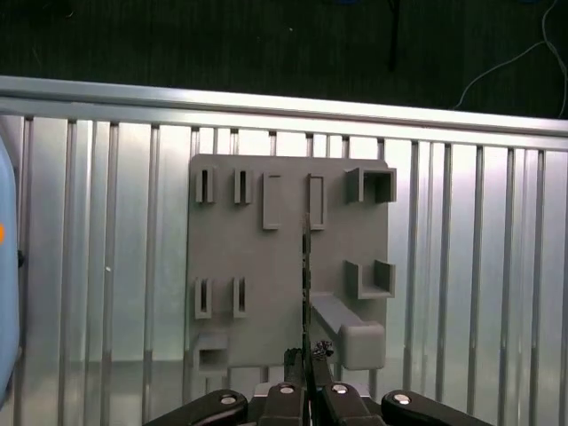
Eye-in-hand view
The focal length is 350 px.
Compared with the spot at (537, 329), is the spot at (73, 264) closer to the camera?
Yes
Depth estimate for the grey plastic fixture at (258, 267), please. Reply in plain English.
The grey plastic fixture at (258, 267) sits about 36.0 cm away.
I need to know: is the spot at (457, 114) over 70 cm from the camera?
No
Estimate the true distance between the spot at (73, 264) and the grey plastic fixture at (258, 267). Reply in plain English.
Somewhere around 18.2 cm.
Quick check: how far is the spot at (408, 191) from the spot at (90, 299)? Reply in plain English.
I get 34.9 cm.
